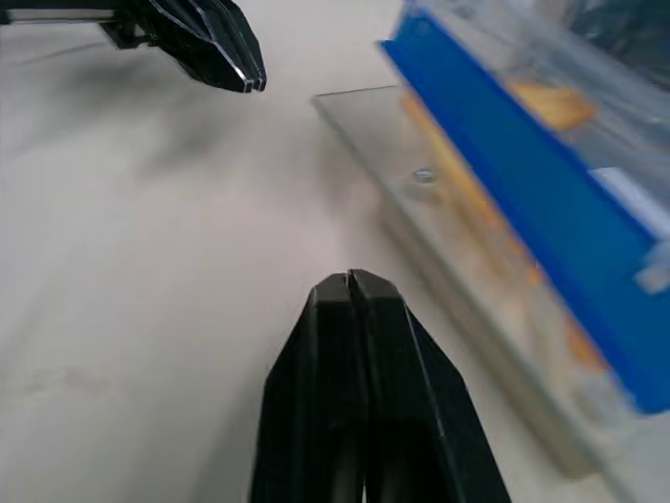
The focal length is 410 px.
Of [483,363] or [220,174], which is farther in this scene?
[220,174]

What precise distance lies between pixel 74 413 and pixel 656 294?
156 mm

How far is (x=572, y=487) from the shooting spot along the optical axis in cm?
11.8

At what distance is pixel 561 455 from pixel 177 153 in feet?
0.660

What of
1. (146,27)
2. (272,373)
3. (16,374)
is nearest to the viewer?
(272,373)

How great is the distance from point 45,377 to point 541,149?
0.530 feet

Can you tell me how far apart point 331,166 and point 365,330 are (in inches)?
5.90

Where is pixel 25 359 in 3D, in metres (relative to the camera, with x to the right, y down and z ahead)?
(-0.096, 0.035, 0.130)

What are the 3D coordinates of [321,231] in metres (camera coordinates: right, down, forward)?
(-0.003, -0.008, 0.179)

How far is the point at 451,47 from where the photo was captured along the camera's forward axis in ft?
0.459

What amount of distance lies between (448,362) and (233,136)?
183mm

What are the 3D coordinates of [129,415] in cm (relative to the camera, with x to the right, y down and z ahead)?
(-5.9, 4.9, 12.1)

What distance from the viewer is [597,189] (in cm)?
10.1

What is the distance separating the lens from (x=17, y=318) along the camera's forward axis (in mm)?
139

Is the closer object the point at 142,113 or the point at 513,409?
the point at 513,409

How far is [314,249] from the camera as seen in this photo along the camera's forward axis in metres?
0.171

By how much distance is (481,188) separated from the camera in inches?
5.03

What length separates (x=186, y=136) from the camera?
0.707 feet

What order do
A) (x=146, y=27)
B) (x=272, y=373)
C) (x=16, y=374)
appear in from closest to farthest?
1. (x=272, y=373)
2. (x=16, y=374)
3. (x=146, y=27)

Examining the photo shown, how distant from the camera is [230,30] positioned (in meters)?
0.163

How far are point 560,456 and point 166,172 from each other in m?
0.192

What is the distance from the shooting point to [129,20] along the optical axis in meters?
0.178

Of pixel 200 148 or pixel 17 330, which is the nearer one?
pixel 17 330
